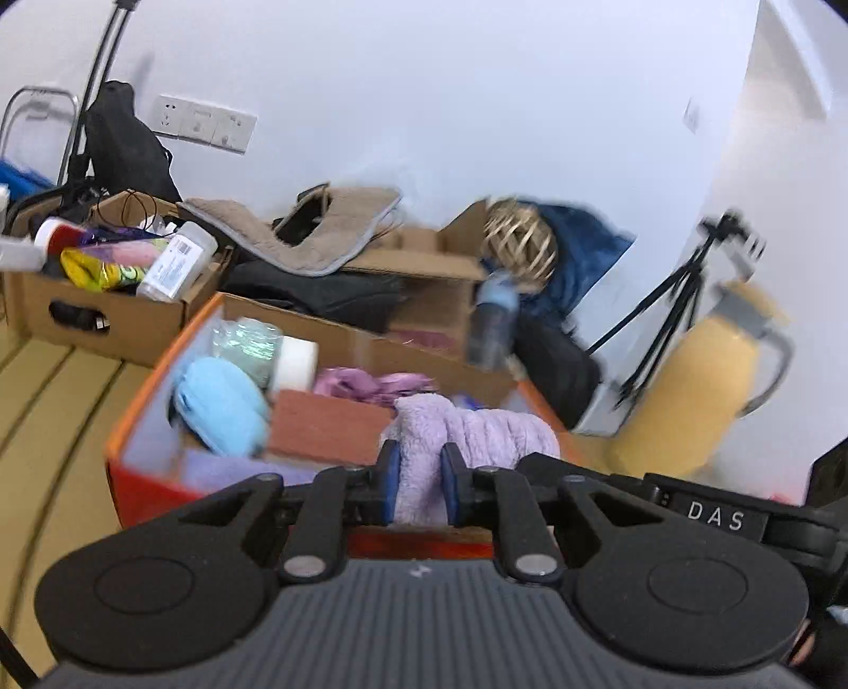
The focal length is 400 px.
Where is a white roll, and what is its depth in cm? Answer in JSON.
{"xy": [297, 363], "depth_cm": 31.0}
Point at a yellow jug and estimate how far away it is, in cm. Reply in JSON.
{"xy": [688, 392], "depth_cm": 40.7}
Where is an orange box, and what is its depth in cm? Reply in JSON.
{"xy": [138, 477], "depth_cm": 13.6}
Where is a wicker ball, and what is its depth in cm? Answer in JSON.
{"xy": [521, 244], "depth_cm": 81.9}
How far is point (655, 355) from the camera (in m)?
0.989
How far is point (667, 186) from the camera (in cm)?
100.9
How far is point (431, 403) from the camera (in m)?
0.170
